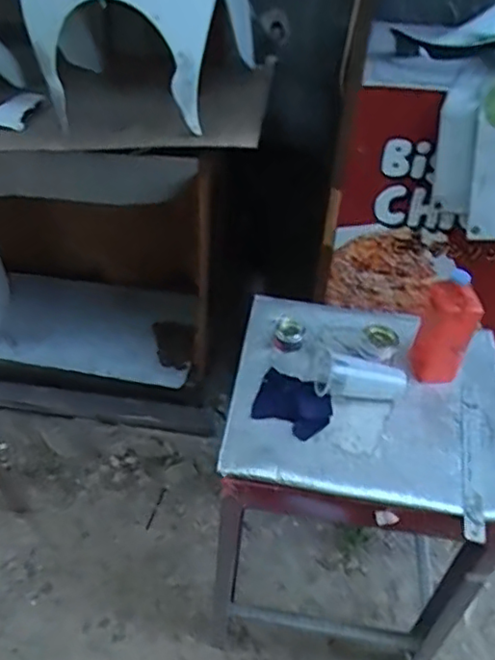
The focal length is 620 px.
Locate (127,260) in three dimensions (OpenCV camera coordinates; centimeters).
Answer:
(-34.9, -20.1, 179.9)

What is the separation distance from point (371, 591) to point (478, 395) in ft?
2.476

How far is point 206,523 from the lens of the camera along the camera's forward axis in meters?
1.717

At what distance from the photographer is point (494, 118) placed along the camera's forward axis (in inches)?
46.29

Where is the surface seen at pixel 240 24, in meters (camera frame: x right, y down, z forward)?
(-0.018, -0.674, 1.411)

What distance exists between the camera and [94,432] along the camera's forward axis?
195.1cm

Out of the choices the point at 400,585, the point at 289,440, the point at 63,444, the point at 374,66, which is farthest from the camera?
the point at 63,444

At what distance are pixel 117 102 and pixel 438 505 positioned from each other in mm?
991

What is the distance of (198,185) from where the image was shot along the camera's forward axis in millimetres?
1482

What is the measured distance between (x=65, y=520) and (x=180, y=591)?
410 mm

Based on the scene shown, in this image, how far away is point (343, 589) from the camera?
161.4cm

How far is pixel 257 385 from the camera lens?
1215 mm

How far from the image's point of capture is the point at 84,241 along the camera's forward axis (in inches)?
68.58

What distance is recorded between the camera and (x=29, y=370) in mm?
1953

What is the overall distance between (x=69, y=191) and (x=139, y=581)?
3.343 feet

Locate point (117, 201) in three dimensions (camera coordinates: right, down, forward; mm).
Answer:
(-327, -320, 1557)

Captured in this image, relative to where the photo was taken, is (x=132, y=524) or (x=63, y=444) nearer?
(x=132, y=524)

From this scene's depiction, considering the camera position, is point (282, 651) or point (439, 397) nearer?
point (439, 397)

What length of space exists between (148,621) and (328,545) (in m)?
0.533

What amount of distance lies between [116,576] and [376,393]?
3.042 feet

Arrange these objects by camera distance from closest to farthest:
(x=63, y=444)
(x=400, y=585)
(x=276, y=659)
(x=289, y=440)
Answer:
1. (x=289, y=440)
2. (x=276, y=659)
3. (x=400, y=585)
4. (x=63, y=444)

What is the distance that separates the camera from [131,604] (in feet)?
5.143

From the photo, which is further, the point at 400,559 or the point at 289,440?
the point at 400,559
